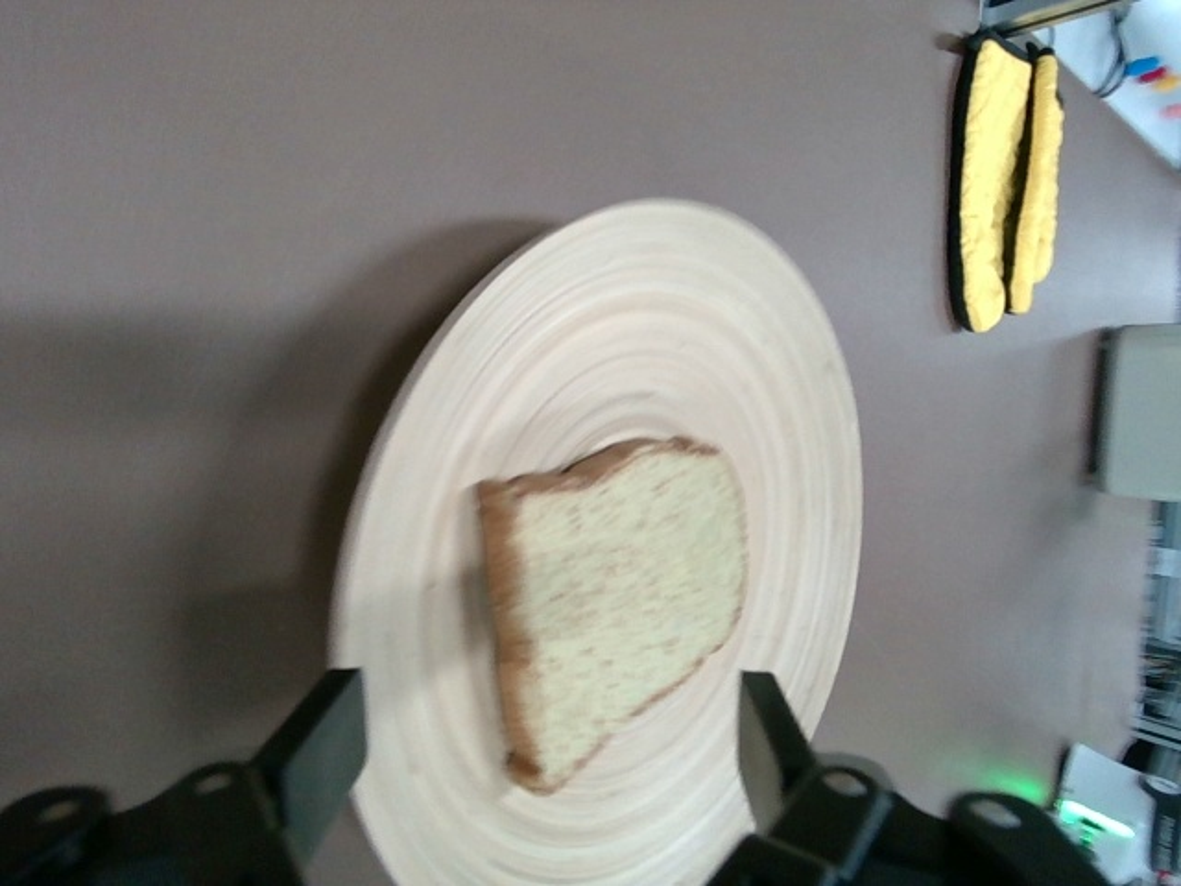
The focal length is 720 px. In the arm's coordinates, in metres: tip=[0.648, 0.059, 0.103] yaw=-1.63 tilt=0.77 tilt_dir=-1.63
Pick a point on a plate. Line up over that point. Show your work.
Plate: pixel (628, 314)
Where the gripper would land: (393, 642)
Error right in the image ≈ 0.109 m
Error up in the image ≈ 0.105 m
Image right, in the arm's axes = (cos(yaw), sin(yaw)) = (cos(-1.63), sin(-1.63)) = (-0.059, -0.998)
Image up, in the arm's axes = (-sin(yaw), cos(yaw)) = (0.998, -0.059)
Move = error right * image right + error up * image up = 0.109 * (-0.059, -0.998) + 0.105 * (0.998, -0.059) = (0.098, -0.115) m
Target = tip + move = (0.648, 0.059) + (0.098, -0.115) = (0.746, -0.056) m
Length of the move = sqrt(0.098^2 + (-0.115)^2) = 0.151 m
Lined up to begin with (within 0.02 m)? 0.151 >= 0.02, so no
